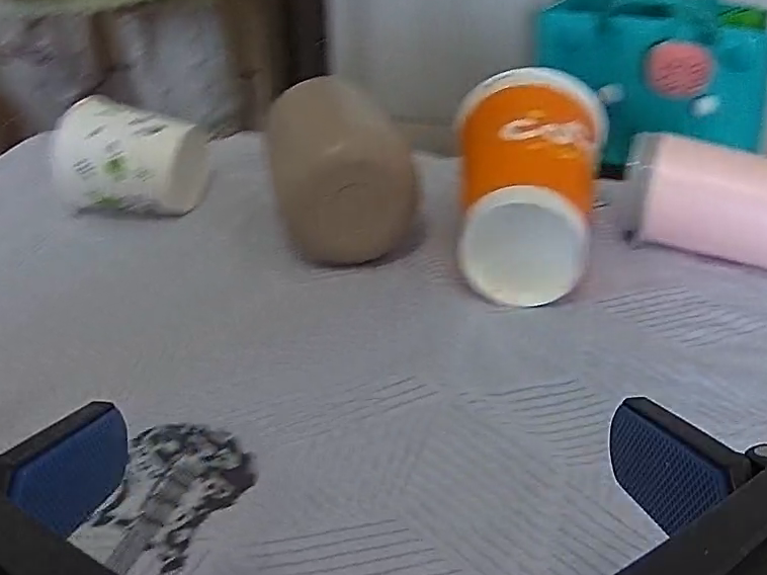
Width of the tan cup at x=342, y=164 please. Measure in mm. Answer in JSON. -> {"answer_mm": 69}
Which is nearer to the camera, would you say: the orange paper cup at x=533, y=132 or the teal felt bag? Answer in JSON. -> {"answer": "orange paper cup"}
What's the actual width across the orange paper cup at x=533, y=132? Measure in mm. Answer in JSON. -> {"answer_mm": 65}
